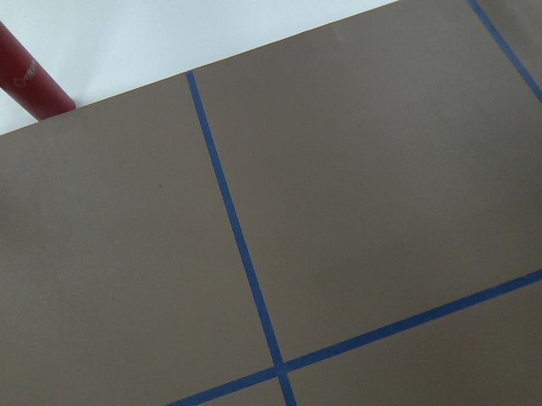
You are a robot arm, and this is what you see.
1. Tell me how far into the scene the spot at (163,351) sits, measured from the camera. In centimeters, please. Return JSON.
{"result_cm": 41.8}
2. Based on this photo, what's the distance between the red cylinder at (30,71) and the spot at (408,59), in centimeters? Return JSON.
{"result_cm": 52.8}
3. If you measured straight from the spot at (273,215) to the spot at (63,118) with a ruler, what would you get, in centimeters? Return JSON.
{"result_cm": 32.7}
